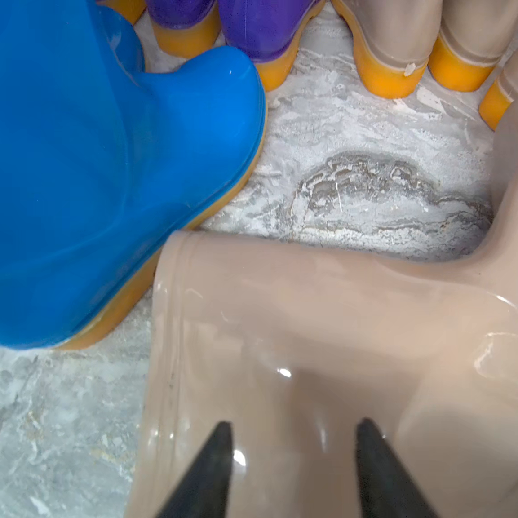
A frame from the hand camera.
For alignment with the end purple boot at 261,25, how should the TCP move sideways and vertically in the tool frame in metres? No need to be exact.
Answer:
left by 0.03 m, up by 0.14 m
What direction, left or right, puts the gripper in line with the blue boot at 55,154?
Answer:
left
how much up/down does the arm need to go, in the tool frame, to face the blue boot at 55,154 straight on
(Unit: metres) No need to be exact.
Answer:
up by 0.07 m
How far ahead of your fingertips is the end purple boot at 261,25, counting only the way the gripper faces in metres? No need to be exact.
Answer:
about 0.23 m
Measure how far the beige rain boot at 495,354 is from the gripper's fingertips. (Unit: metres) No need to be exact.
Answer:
about 0.11 m
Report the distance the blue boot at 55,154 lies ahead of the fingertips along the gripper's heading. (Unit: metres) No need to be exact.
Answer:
about 0.06 m
